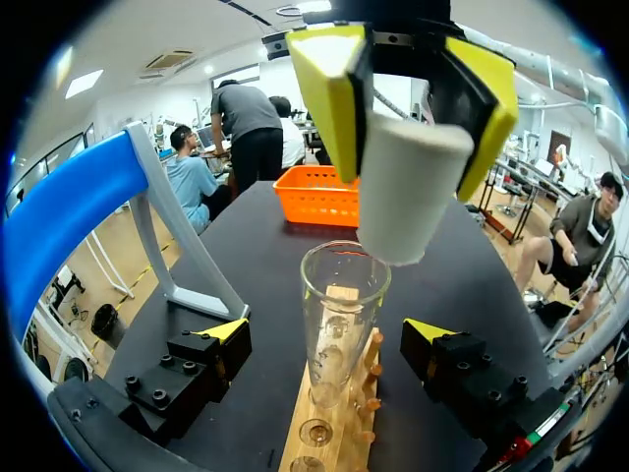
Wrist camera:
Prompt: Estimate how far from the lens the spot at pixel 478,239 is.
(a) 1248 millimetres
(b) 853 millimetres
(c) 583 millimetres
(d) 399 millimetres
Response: d

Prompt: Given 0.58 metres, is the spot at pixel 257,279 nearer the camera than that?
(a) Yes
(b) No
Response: a

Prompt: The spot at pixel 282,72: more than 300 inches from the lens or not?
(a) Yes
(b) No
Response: b

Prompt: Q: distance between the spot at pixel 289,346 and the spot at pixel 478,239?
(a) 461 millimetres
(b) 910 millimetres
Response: a

